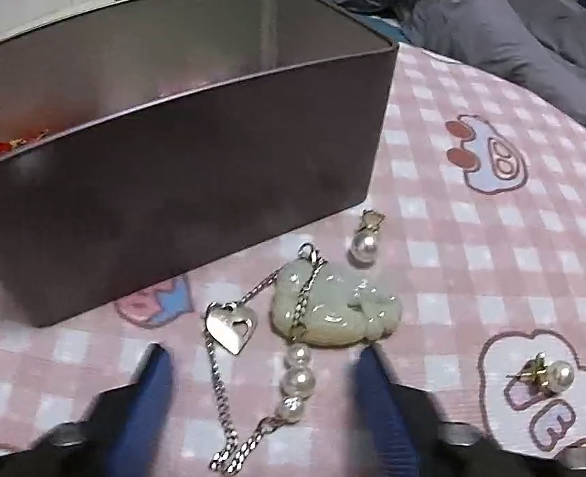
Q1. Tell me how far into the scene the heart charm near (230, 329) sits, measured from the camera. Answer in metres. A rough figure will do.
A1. Roughly 0.13 m from the viewpoint.

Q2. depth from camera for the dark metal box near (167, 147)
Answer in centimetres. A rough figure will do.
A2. Depth: 10 cm.

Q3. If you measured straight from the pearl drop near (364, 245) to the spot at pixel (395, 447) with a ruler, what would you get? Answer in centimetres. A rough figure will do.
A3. Close to 8 cm.

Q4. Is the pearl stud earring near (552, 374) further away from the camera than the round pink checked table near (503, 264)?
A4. No

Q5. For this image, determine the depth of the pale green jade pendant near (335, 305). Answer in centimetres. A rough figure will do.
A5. About 13 cm from the camera.

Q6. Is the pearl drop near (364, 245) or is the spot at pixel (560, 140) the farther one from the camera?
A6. The spot at pixel (560, 140) is further away.

